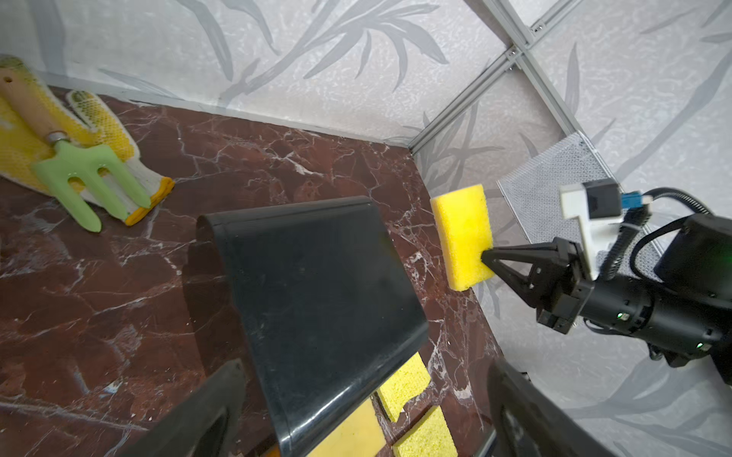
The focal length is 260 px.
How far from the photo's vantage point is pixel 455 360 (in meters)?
0.573

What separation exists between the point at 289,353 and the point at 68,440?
0.228 metres

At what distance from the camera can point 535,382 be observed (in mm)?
712

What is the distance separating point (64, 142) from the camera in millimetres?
294

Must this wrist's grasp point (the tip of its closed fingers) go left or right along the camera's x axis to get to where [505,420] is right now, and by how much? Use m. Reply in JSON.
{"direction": "right", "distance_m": 0.045}

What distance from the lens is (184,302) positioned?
31.8cm

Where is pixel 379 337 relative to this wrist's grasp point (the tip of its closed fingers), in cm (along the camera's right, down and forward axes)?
(1.4, 4.9, 15.3)

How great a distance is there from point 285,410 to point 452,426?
0.455 metres

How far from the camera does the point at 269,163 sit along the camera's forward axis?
483 mm

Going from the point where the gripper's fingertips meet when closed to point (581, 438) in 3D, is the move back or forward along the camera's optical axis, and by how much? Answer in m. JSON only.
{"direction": "back", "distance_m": 0.035}

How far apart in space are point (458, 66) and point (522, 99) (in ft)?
0.620

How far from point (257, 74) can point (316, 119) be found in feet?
0.567

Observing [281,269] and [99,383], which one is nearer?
[281,269]

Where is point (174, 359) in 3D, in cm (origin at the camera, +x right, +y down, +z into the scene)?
(-21.5, 14.1, 29.1)

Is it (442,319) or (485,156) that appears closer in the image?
(442,319)

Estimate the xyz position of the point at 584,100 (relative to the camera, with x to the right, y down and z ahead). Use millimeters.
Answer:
(507, -273, 589)

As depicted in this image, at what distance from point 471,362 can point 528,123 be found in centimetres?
58.5

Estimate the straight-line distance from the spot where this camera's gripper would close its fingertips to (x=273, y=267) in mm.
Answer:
139

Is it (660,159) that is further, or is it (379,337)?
(660,159)

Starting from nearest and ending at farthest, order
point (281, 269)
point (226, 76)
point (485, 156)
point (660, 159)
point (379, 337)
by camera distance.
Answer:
point (281, 269) → point (379, 337) → point (226, 76) → point (660, 159) → point (485, 156)

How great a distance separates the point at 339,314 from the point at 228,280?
9.6cm

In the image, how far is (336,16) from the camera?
0.436 meters

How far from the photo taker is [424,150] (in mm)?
896

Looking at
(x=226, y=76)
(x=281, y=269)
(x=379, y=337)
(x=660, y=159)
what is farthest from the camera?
(x=660, y=159)

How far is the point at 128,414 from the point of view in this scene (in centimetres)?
25.4

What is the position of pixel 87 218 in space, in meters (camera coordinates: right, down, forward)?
(-0.314, -0.010, 0.290)

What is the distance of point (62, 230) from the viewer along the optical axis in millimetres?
278
